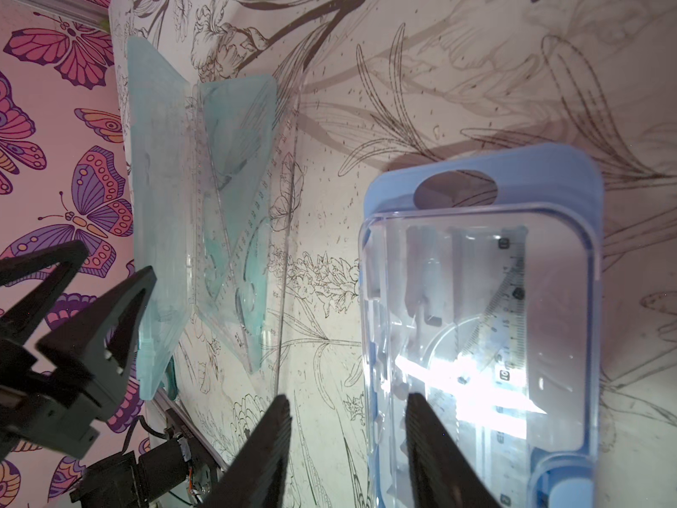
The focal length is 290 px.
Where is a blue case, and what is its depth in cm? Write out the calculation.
Location: (479, 281)
Edges: (363, 326), (599, 326)
Apparent size = 599 - 363 = 236 px
True size ~ 10.5 cm
Depth = focal length * true size / apparent size = 290 * 10.5 / 236 = 12.9 cm
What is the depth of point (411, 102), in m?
0.15
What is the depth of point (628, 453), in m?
0.11
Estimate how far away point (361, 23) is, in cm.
16.9
